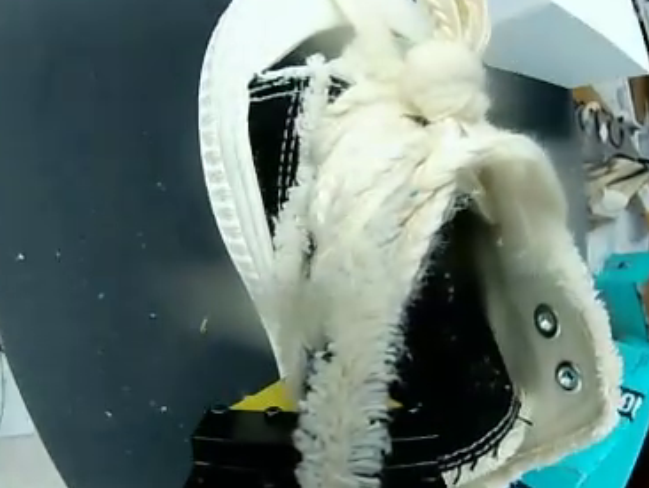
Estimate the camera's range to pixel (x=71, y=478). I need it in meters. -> 0.200 m
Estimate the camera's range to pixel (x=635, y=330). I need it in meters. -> 1.156 m
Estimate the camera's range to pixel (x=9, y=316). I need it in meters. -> 0.183 m
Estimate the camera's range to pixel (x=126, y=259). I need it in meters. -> 0.219 m
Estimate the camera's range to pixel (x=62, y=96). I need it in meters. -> 0.190 m
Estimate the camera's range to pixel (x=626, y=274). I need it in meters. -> 1.248 m
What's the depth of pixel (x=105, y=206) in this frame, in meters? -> 0.211 m
